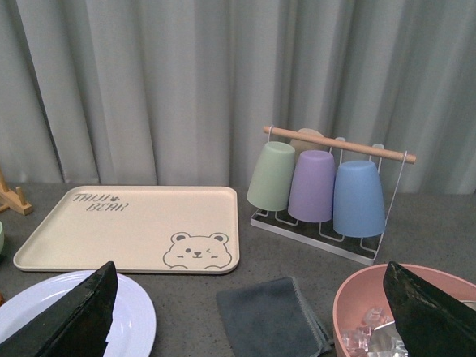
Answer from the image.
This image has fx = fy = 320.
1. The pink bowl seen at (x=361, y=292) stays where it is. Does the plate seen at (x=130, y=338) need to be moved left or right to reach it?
Right.
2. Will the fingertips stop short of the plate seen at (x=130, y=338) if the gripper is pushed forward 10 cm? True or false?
True.
